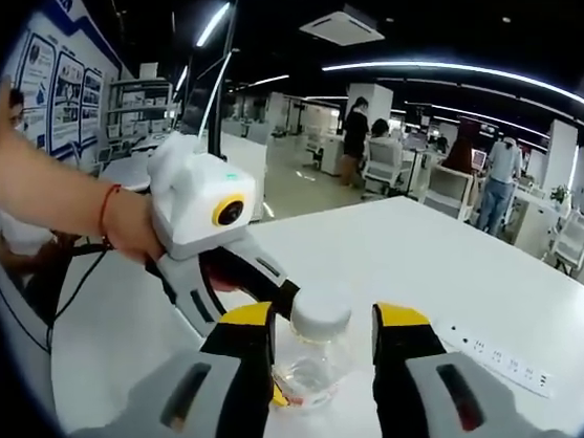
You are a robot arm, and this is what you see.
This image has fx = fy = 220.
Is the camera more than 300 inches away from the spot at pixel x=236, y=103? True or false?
False
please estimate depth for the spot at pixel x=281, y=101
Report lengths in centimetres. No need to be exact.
475 centimetres
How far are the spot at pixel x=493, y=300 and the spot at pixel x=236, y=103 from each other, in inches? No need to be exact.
213 inches
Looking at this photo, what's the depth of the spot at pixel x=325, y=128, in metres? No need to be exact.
4.87 metres
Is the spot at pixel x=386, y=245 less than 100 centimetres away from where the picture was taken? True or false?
True
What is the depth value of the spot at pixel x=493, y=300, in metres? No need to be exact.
0.29 metres
